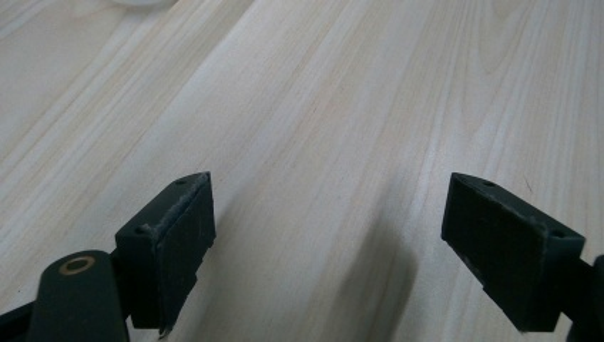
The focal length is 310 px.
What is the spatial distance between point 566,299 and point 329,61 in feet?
0.392

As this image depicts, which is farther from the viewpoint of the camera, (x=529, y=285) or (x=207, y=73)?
(x=207, y=73)

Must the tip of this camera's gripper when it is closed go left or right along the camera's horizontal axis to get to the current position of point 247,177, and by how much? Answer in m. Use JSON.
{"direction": "left", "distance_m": 0.031}

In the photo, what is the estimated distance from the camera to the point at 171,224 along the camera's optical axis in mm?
66

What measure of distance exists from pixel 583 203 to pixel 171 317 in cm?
16.3

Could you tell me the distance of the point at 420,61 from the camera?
15.1cm

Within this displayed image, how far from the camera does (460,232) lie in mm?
88

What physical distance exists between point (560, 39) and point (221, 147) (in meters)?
0.190

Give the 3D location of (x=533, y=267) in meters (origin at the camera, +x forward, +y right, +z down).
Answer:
(0.064, 0.048, 0.020)

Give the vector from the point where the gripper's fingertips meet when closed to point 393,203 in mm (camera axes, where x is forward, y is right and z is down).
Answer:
(8, 26, 5)

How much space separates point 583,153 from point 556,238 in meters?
0.114

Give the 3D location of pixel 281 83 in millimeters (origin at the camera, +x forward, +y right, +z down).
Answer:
(136, -9, -39)

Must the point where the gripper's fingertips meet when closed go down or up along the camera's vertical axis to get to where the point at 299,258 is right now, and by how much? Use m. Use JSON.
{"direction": "down", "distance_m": 0.023}

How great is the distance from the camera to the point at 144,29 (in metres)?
0.138

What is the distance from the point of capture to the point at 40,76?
0.124 m

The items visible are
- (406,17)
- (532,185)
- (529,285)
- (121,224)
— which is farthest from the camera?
(406,17)

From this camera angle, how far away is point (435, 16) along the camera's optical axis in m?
0.164

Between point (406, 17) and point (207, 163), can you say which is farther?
point (406, 17)

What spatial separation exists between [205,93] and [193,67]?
14 millimetres

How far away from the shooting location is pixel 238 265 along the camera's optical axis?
10.6cm

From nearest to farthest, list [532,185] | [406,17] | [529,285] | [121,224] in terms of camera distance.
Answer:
[529,285] → [121,224] → [532,185] → [406,17]

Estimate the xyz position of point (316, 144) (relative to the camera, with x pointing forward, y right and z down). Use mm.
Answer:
(127, 6, -11)

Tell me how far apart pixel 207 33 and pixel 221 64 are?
0.062 feet

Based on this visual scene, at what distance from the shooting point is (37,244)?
10.1cm

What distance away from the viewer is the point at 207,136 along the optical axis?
123 mm

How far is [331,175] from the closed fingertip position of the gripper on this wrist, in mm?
11
